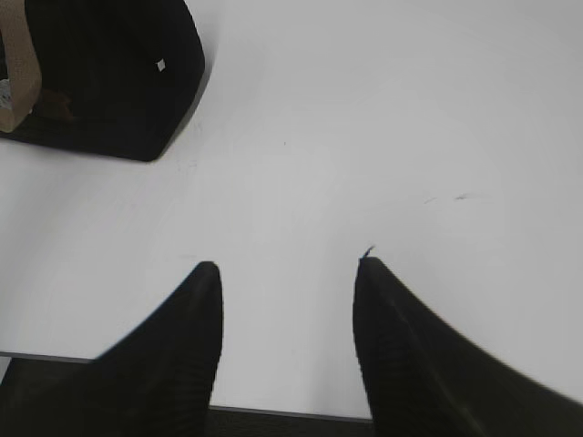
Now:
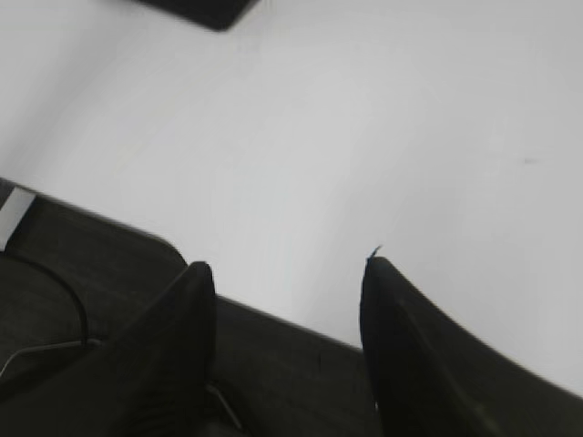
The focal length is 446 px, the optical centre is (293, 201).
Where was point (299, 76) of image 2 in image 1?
[234, 180]
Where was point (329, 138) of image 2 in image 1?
[275, 228]
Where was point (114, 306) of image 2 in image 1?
out of view
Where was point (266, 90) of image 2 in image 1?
[207, 200]
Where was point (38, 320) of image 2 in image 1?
out of view
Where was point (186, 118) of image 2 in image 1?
[135, 245]
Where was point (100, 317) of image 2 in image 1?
out of view
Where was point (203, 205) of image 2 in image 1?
hidden
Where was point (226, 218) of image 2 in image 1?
hidden
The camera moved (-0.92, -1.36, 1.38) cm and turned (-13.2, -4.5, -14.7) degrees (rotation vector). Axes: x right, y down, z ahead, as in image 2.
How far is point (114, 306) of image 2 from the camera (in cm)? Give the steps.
Match in image 1: out of view, so can't triangulate
Estimated depth ≈ 118.4 cm
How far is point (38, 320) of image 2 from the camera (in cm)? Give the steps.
Match in image 1: out of view, so can't triangulate
Estimated depth ≈ 119.3 cm
